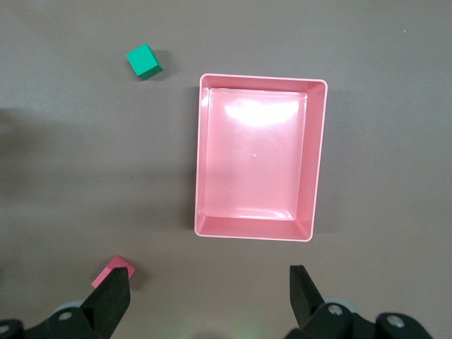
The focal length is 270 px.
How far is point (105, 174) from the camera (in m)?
0.64
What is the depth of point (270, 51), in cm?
59.3
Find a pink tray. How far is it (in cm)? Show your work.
Location: (311, 155)
Opposite edges: (255, 239), (263, 77)
Span in the image = sqrt((263 - 255)^2 + (239 - 77)^2) = 162 px
True span ≈ 32.4 cm
Depth = focal length * true span / span in the image = 270 * 32.4 / 162 = 54.0 cm
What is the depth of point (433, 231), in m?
0.65
